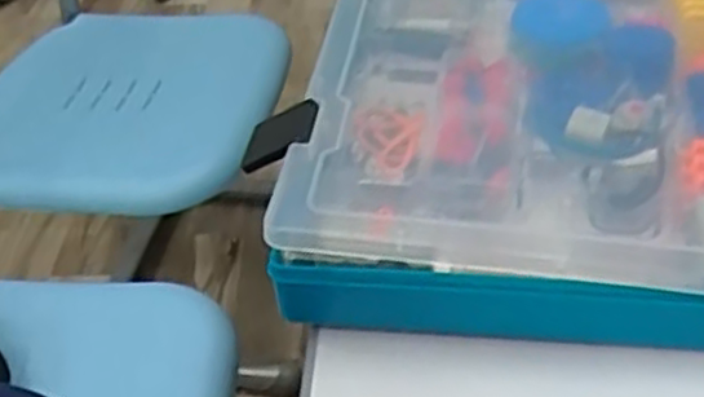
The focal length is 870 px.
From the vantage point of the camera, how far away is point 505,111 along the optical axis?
0.48 metres

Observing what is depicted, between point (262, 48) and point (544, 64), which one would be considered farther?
point (262, 48)

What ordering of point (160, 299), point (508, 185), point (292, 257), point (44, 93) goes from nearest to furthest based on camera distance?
point (292, 257) < point (508, 185) < point (160, 299) < point (44, 93)

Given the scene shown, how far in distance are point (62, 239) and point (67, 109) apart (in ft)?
1.24

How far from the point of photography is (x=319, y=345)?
0.42m

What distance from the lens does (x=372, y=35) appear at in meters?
0.55

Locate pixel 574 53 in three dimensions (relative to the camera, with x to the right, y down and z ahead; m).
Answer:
(0.132, -0.086, 0.514)

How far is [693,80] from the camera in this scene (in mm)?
483

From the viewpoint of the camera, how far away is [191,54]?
1132 millimetres

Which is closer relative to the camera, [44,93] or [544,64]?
[544,64]

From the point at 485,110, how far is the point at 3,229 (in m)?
1.13

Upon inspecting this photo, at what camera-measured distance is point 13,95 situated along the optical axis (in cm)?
109.7

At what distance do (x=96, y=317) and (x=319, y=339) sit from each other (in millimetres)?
501

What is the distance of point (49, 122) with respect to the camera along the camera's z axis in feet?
3.60

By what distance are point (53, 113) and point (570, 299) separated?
86.0 centimetres

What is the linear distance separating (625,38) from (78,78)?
78.5 centimetres

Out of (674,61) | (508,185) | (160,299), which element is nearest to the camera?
(508,185)

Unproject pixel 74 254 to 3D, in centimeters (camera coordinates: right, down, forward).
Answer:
(-44.5, 9.0, 141.5)

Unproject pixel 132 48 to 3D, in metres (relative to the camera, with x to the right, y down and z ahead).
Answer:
(-0.275, -0.187, 1.105)

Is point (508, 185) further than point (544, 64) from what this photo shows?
No

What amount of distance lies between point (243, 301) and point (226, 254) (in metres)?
0.16

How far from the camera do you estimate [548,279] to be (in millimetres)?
379

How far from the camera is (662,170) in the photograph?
0.43 m
